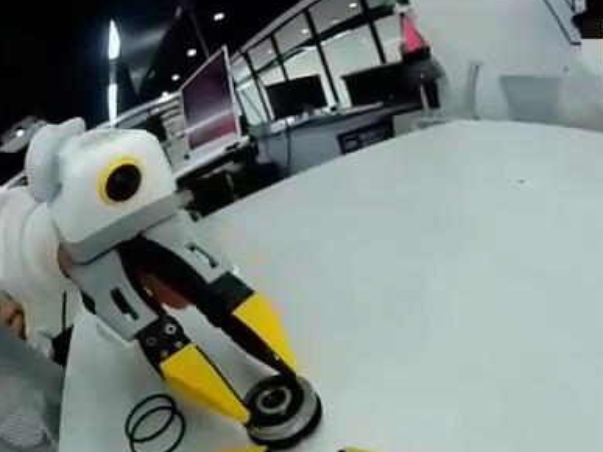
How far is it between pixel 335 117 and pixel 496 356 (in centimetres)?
209.6

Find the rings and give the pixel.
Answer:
[158,426]

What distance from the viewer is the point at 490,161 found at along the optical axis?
0.49 metres

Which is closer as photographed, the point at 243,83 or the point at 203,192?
the point at 203,192

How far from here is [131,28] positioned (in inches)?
28.19

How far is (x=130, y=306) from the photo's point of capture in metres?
0.16

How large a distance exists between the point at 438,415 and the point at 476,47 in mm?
2191

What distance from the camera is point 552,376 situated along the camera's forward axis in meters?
0.12

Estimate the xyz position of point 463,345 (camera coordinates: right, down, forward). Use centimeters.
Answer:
(9.7, 6.7, 17.0)

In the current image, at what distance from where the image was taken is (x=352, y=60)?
10.853ft

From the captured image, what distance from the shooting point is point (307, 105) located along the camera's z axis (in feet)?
8.36

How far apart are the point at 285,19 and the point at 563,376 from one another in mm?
4274

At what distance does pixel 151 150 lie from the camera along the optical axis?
6.63 inches

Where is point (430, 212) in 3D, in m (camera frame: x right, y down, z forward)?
(0.147, -0.019, 0.358)

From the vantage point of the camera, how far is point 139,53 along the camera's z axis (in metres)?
0.74

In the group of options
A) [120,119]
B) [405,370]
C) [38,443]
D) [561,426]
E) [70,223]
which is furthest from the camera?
[120,119]

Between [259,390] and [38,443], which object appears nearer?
[259,390]

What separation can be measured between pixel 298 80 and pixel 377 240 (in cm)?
248.2
